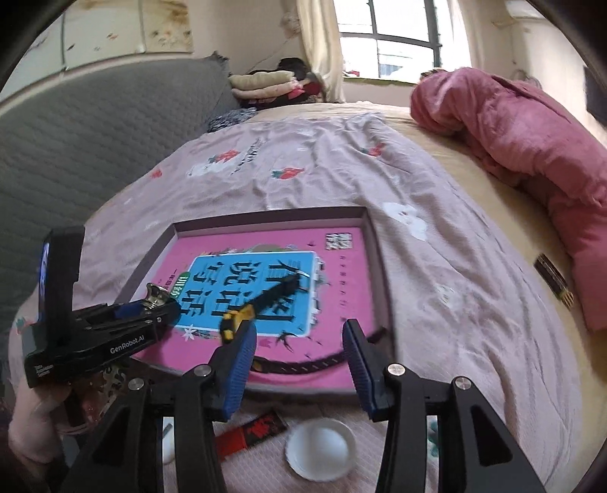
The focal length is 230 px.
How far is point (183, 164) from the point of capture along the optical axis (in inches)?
24.78

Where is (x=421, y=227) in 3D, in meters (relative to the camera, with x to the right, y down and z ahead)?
(0.176, -0.056, 0.306)

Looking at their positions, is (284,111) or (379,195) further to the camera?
(284,111)

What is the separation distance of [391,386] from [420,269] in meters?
0.19

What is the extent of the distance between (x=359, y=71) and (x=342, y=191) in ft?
10.73

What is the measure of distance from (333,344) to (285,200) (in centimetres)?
27.6

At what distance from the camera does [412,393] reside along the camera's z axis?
0.06 m

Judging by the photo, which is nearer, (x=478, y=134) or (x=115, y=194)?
(x=478, y=134)

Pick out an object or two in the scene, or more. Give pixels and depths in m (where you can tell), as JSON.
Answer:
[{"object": "knob", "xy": [158, 294], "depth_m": 0.212}, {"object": "watch", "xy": [243, 317]}, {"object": "white round lid", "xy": [321, 448], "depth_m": 0.134}, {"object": "grey padded headboard", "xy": [95, 125]}, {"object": "red-black packet", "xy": [258, 432], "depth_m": 0.144}]

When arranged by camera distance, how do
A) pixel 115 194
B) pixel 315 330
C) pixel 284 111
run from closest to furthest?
1. pixel 315 330
2. pixel 115 194
3. pixel 284 111

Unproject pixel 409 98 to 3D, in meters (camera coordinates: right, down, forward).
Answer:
(1.278, -1.987, 2.007)

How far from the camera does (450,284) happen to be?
221 millimetres

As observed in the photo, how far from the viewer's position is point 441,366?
15.8cm

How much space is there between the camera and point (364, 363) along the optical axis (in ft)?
0.28

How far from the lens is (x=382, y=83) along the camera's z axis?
197.0 centimetres

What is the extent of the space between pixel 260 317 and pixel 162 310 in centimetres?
10.3

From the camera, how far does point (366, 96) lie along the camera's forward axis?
211.7cm

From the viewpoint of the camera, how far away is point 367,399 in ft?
0.23
